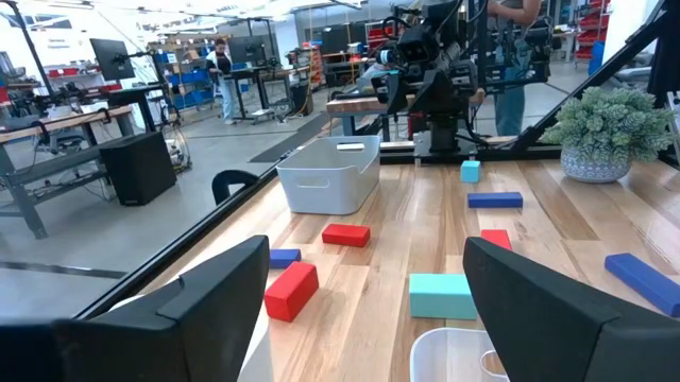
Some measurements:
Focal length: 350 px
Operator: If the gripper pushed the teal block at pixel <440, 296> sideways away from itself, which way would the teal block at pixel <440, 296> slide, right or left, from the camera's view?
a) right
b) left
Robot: a
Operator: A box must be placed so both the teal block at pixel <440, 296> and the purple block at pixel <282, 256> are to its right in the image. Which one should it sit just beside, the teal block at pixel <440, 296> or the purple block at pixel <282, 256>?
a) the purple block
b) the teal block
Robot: a
